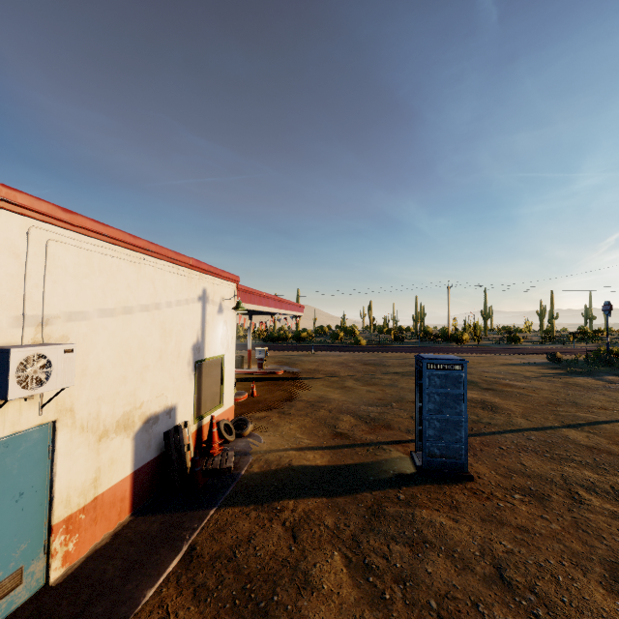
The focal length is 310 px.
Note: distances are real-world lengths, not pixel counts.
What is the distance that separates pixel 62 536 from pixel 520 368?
80.9ft

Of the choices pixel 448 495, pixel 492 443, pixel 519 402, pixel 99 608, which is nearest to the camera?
pixel 99 608

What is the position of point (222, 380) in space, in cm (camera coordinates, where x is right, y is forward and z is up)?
(-264, 942, -216)

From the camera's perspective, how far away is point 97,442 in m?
4.86

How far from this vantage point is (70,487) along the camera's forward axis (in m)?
4.41

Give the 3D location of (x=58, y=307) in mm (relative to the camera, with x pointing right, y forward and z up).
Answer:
(-3415, 4211, 33)

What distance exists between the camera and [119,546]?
4.85 meters

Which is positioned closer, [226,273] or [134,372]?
[134,372]

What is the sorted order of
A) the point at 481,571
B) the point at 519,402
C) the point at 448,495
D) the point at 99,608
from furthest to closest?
the point at 519,402 > the point at 448,495 > the point at 481,571 > the point at 99,608

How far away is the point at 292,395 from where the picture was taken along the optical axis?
49.6 feet

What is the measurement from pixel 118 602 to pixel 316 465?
4.54m

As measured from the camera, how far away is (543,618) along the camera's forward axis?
3775mm

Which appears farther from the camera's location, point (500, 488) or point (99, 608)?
point (500, 488)

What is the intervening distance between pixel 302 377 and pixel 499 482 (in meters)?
13.6

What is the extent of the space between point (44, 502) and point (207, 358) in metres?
4.51

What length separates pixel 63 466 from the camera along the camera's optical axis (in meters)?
4.30

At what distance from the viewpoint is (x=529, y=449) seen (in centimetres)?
872

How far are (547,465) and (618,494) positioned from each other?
1.35m

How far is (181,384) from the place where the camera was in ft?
23.6

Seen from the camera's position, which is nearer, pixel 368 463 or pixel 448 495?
pixel 448 495

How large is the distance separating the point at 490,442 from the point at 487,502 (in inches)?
138

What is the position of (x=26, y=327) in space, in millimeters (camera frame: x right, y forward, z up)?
(-3480, 3807, -220)

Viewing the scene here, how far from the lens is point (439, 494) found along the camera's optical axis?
6414mm
